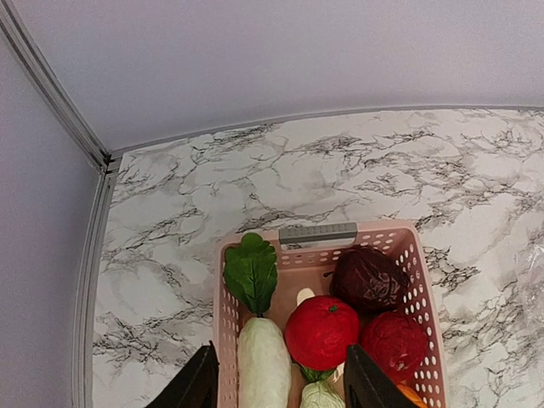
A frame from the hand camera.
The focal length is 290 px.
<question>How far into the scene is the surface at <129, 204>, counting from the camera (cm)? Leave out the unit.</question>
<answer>43.1</answer>
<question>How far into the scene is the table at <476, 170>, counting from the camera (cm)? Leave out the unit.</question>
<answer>40.3</answer>
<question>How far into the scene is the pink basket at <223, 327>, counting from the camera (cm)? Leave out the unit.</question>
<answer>25.6</answer>
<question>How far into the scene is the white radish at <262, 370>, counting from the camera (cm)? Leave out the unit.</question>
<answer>24.9</answer>
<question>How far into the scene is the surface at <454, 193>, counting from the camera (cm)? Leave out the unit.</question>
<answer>38.6</answer>
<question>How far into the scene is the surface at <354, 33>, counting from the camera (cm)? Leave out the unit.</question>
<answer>38.0</answer>
